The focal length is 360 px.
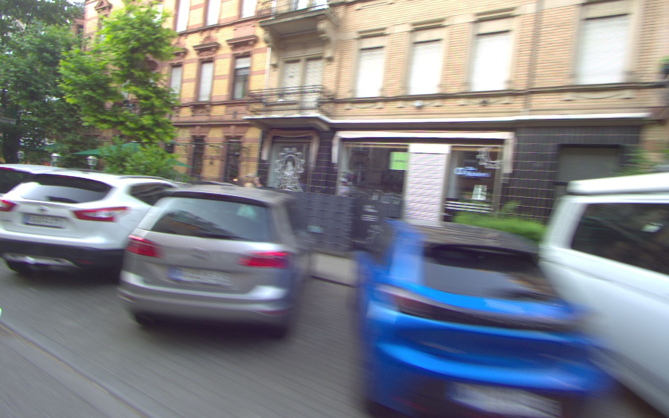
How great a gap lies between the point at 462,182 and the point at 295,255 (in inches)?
427

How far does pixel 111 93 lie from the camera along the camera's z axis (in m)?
14.5

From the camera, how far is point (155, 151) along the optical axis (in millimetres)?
13186

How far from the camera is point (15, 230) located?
487cm

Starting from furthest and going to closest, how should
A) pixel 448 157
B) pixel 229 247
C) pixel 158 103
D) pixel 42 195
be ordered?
pixel 158 103 > pixel 448 157 > pixel 42 195 > pixel 229 247

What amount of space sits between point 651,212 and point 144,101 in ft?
52.7

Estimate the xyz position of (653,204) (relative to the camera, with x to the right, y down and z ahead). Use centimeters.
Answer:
(284, -4, 317)

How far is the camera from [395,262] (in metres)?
2.86

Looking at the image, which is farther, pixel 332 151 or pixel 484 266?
pixel 332 151

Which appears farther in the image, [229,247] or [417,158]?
[417,158]

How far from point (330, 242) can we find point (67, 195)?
228 inches

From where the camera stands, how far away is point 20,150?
21616 millimetres

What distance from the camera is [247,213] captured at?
12.0 feet

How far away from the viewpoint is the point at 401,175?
1780 cm

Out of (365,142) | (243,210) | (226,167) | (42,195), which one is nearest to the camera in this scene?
(243,210)

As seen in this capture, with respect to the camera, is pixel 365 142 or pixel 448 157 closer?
pixel 448 157

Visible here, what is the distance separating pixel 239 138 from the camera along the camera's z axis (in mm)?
16753

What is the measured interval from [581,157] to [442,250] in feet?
31.6

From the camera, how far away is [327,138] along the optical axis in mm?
13985

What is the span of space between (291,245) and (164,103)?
45.8 ft

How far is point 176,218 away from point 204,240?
358 mm

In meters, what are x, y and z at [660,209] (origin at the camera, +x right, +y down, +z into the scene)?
(2.86, 0.00, 3.12)

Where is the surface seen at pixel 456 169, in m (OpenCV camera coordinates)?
(4.19, -1.30, 12.37)
